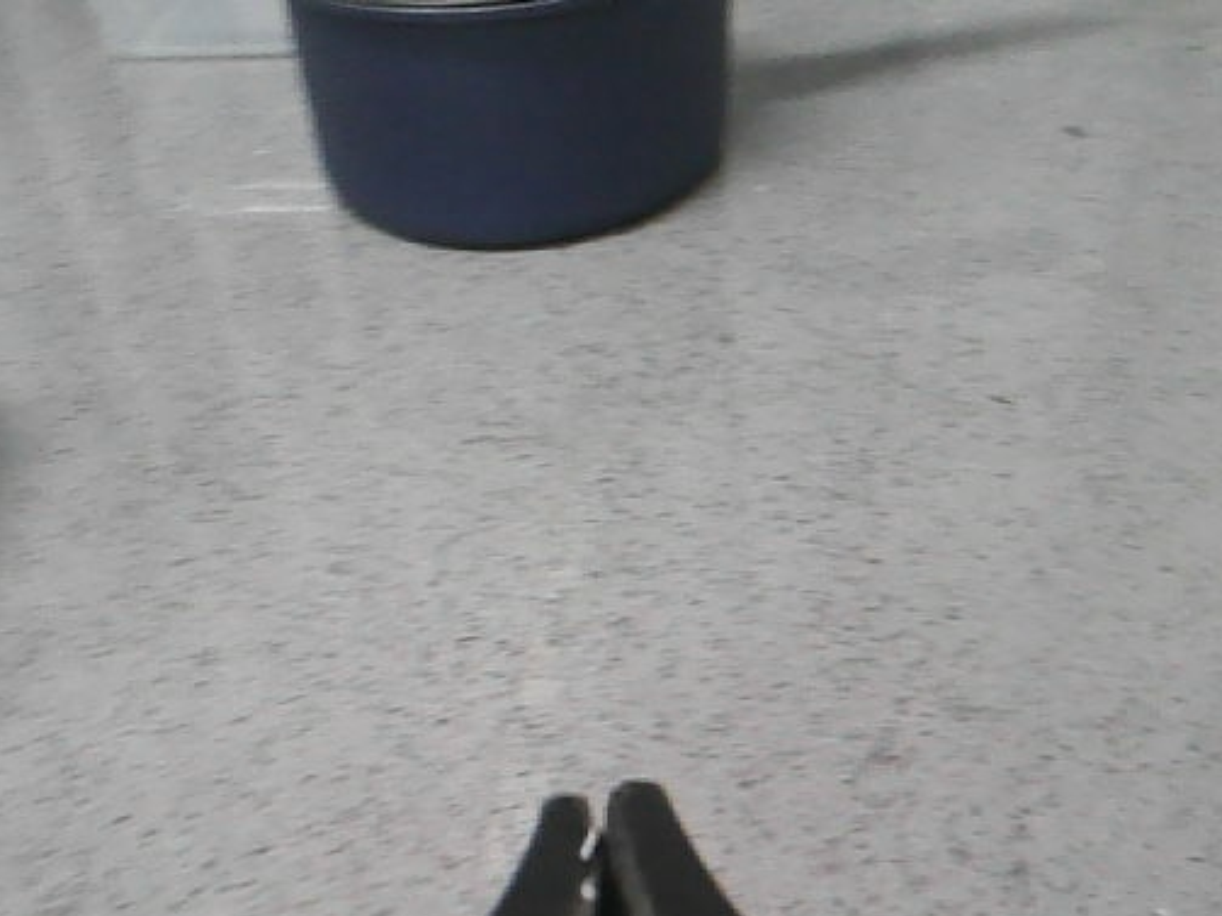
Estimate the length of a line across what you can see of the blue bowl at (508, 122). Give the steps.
Physical span ≈ 14.5 cm
Edge pixels: (317, 123), (722, 123)
Span in pixels = 722 − 317 = 405 px
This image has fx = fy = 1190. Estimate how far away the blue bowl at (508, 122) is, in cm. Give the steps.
Distance = focal length × physical span / span in pixels = 1190 × 14.5 / 405 = 42.6 cm
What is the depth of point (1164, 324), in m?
0.365
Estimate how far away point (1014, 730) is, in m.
0.262
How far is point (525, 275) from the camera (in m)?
0.410
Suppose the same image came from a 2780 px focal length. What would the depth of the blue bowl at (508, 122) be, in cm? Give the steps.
Distance = focal length × physical span / span in pixels = 2780 × 14.5 / 405 = 99.5 cm
